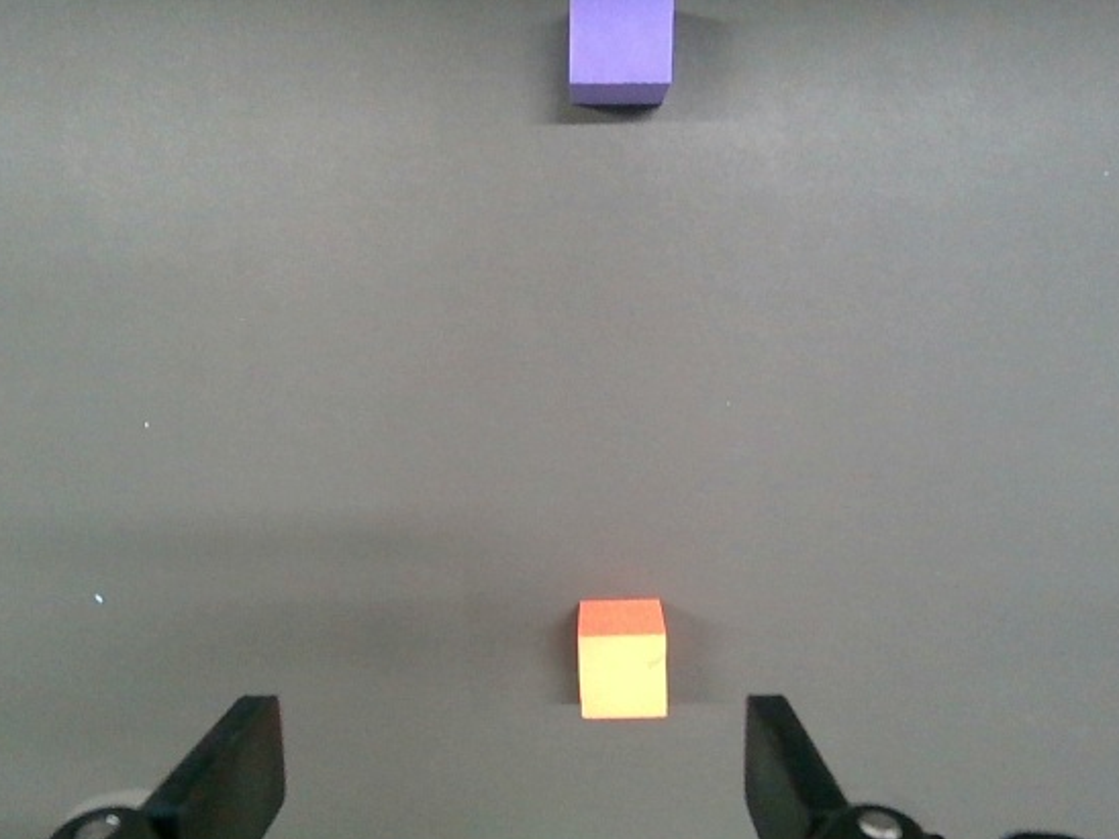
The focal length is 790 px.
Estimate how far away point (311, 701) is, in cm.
62.8
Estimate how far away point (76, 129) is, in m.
0.55
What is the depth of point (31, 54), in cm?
54.3
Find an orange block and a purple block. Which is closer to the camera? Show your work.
Orange block: at (621, 658), depth ≈ 54.2 cm
Purple block: at (621, 37), depth ≈ 46.4 cm
Comparison: 46.4 < 54.2
Closer to the camera: purple block
